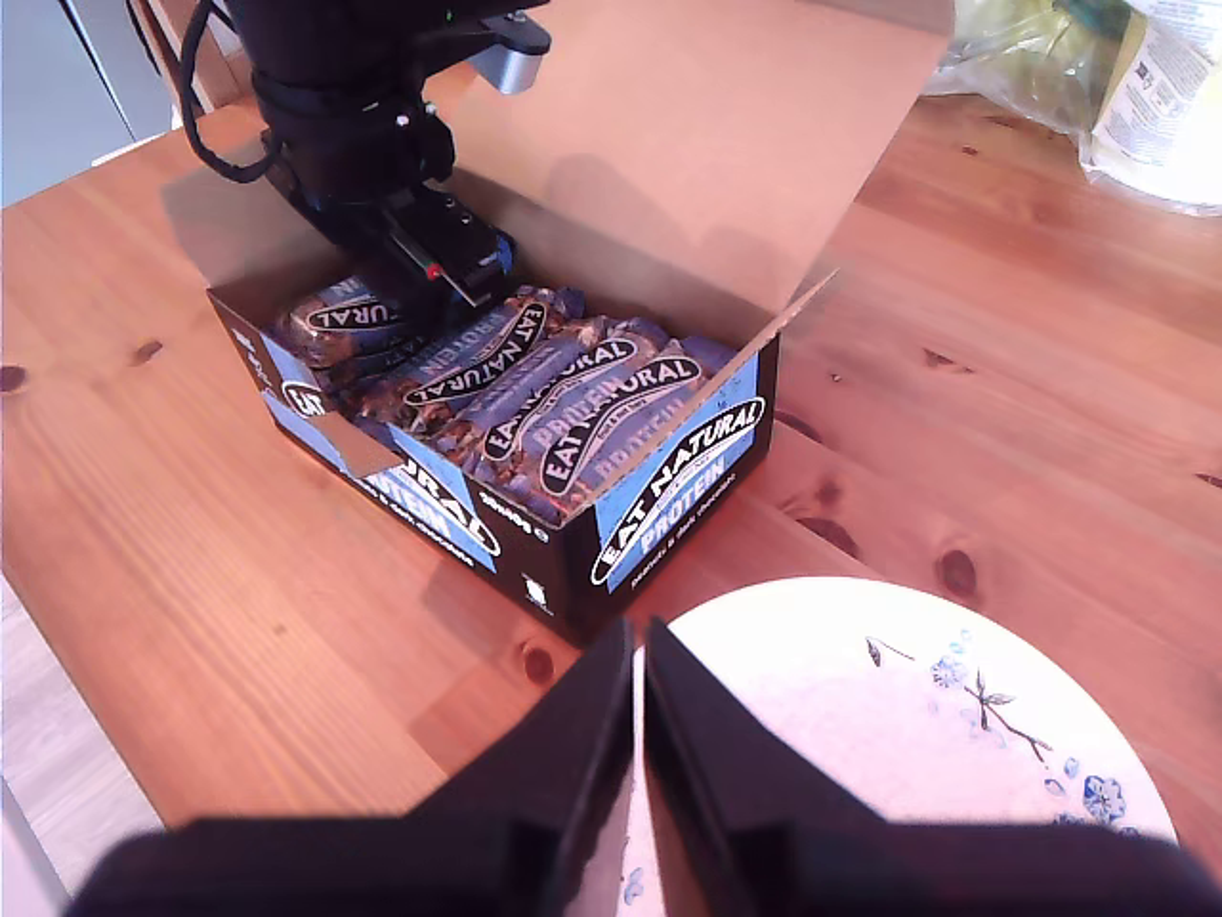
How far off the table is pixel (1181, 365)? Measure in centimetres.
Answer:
0.0 centimeters
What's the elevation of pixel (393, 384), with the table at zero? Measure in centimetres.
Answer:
3.1 centimeters
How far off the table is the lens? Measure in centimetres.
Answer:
32.4 centimeters
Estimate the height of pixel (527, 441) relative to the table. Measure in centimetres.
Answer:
6.7 centimeters
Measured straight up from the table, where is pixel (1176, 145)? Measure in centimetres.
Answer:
4.1 centimeters
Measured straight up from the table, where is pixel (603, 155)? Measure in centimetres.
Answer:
10.9 centimeters
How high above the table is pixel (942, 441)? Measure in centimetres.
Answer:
0.0 centimeters
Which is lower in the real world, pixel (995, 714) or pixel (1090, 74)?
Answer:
pixel (995, 714)
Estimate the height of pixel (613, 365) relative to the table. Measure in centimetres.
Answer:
6.4 centimeters
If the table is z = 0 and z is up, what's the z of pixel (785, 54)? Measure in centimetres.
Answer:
14.8 centimeters
